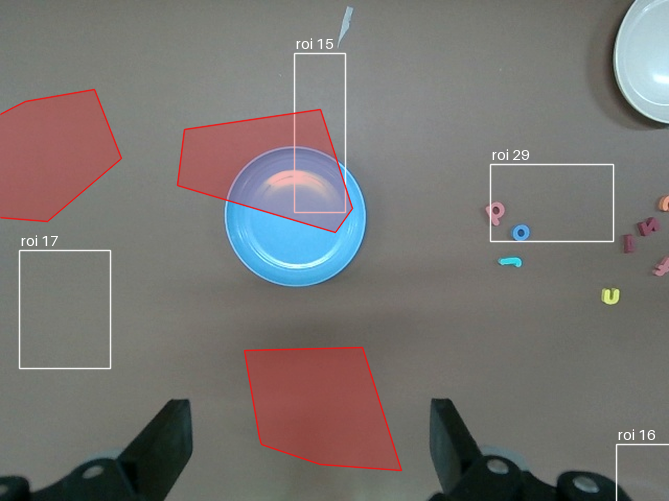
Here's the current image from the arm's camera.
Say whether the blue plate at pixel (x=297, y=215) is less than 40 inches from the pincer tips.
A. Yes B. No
A.

